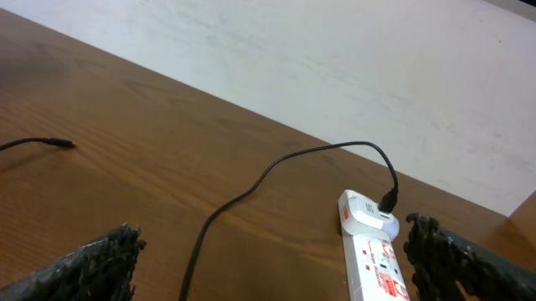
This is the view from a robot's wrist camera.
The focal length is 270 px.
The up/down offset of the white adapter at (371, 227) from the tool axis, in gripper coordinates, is 0.16 m down.
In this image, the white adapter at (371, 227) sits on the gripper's right.
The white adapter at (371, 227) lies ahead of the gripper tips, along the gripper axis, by 0.20 m.
